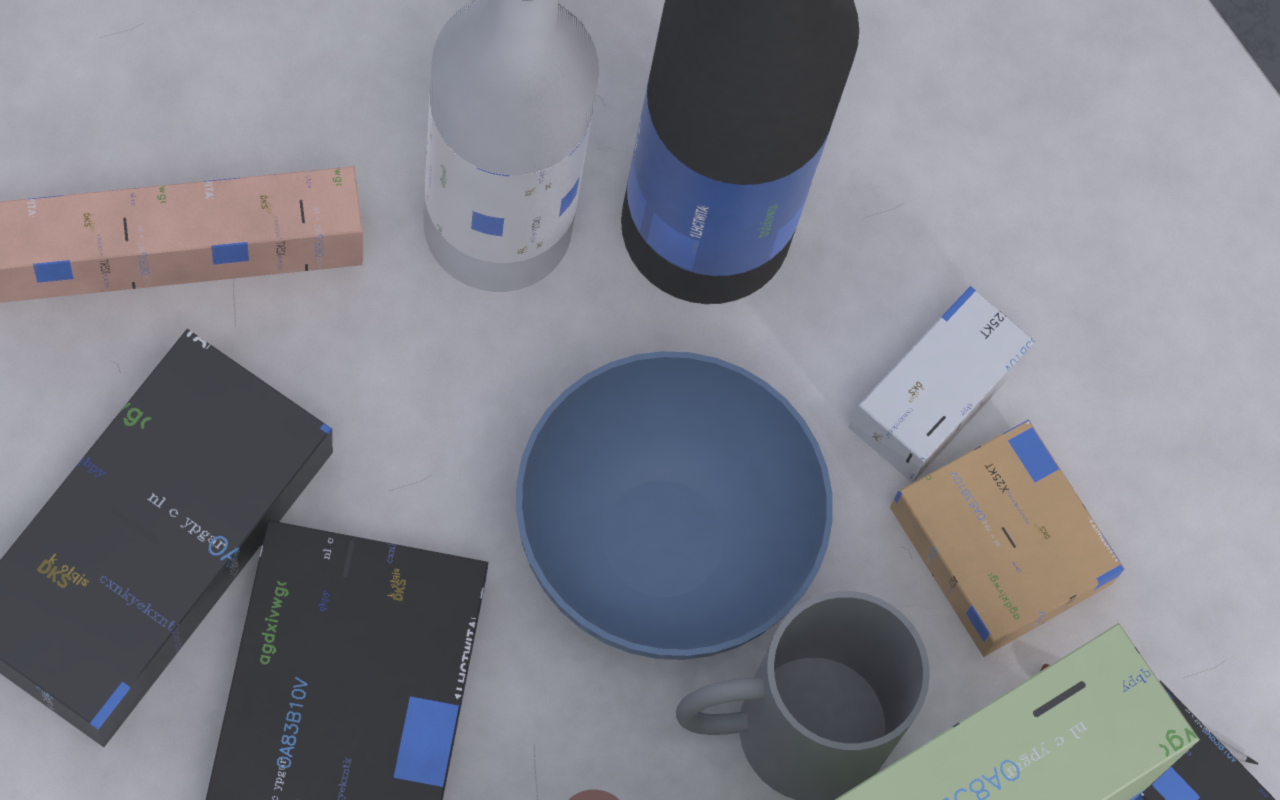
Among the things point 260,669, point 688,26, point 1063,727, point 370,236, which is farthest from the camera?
point 370,236

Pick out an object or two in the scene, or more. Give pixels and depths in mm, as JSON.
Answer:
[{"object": "mug", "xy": [829, 689], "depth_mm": 1562}]

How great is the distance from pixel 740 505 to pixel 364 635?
200 millimetres

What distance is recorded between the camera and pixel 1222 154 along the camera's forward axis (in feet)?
5.507

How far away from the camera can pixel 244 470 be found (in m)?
1.537

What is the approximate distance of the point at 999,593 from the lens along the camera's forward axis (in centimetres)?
155.9

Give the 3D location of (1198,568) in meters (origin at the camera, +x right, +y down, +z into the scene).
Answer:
(0.279, 0.084, 1.602)

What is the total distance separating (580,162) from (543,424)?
0.412 feet

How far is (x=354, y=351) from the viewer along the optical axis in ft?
5.258

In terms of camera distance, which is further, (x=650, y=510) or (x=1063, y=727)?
(x=650, y=510)

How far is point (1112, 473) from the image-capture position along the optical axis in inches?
63.59

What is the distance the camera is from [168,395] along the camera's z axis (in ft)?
5.072

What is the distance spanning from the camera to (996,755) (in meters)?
1.256

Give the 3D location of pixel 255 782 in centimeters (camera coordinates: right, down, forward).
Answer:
(-17.9, 17.8, 149.6)

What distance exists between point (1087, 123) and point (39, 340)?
55.0 cm

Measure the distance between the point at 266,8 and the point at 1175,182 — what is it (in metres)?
0.480

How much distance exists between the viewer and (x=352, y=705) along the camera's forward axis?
1.512 metres

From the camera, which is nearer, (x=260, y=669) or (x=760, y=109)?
(x=760, y=109)
